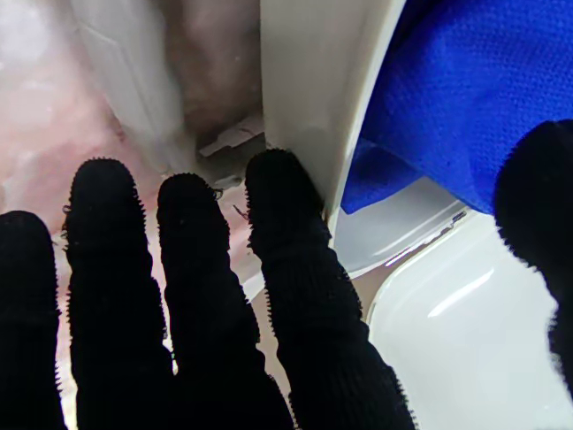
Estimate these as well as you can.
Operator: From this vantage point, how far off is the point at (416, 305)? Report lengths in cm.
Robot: approximately 34.3 cm
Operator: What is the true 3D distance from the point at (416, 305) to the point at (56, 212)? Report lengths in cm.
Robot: approximately 25.2 cm
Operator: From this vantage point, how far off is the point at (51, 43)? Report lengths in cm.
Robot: approximately 11.9 cm
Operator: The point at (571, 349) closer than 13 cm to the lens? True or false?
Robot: true
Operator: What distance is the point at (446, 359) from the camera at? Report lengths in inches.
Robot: approximately 13.2 in
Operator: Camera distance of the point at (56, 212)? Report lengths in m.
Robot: approximately 0.168 m
